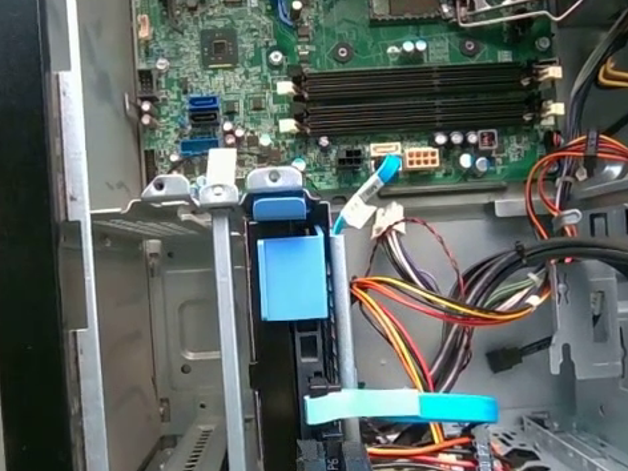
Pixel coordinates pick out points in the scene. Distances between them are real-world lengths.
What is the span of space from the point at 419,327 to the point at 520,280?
6.4cm

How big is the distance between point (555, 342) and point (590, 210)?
0.076m

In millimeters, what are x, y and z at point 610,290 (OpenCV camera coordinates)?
(152, 29, 272)

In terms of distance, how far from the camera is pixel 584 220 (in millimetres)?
295

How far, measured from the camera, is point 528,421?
308 millimetres

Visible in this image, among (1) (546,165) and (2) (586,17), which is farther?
(2) (586,17)

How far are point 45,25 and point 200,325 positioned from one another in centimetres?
20.1

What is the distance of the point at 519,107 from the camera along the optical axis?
12.33 inches

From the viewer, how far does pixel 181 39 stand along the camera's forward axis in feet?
1.020

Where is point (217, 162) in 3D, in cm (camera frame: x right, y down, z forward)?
(-4.6, -3.4, 25.0)

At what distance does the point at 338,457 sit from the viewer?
0.151m

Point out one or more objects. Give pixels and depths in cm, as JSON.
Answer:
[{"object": "disk", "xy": [296, 338], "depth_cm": 16.9}]

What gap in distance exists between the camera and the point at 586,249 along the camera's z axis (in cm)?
25.3

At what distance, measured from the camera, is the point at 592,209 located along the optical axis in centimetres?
28.8

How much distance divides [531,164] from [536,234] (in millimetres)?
44

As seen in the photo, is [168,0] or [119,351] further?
[168,0]

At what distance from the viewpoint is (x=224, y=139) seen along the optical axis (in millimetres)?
307

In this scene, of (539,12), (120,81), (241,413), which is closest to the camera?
(241,413)
